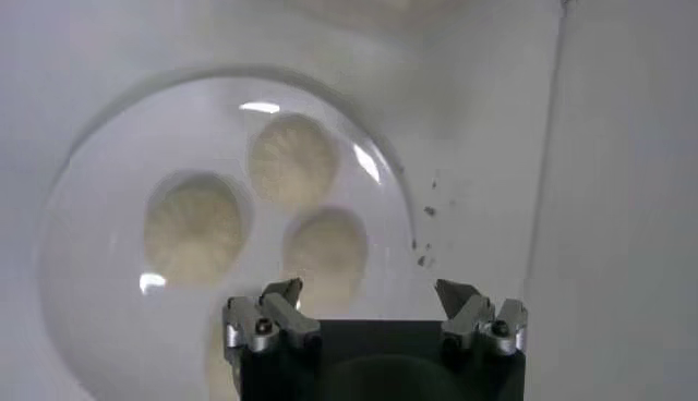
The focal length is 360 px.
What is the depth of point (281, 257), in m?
0.338
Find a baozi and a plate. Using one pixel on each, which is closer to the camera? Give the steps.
Baozi: at (292, 160), depth ~ 33.5 cm
Plate: at (120, 142), depth ~ 28.4 cm
Comparison: 28.4 < 33.5
Closer to the camera: plate
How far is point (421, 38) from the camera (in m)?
0.371
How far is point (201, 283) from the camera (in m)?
0.319
